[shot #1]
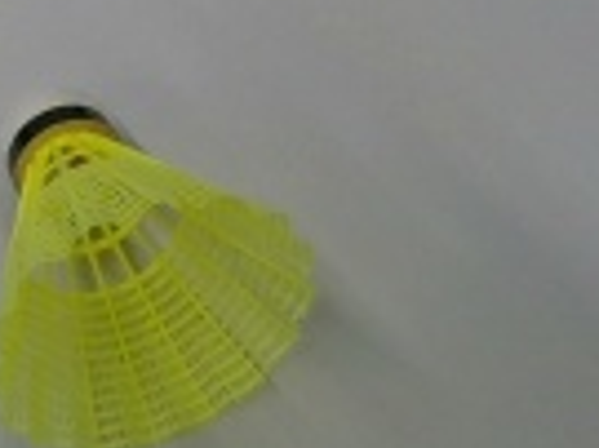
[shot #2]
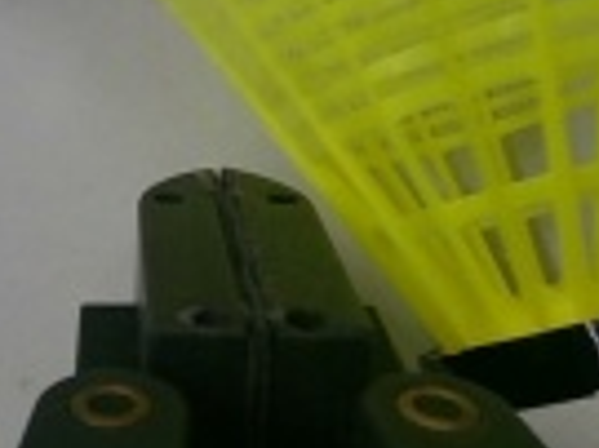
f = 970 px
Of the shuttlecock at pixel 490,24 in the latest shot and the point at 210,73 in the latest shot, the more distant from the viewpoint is the point at 210,73 in the latest shot.
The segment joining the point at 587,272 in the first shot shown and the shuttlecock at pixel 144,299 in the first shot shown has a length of 10 centimetres.
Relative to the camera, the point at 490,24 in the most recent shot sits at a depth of 9 centimetres.
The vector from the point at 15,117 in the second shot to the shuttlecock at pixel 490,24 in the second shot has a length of 8 centimetres.
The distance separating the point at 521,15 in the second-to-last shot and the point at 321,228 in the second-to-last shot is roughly 9 centimetres.
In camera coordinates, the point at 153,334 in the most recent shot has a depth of 7 centimetres.
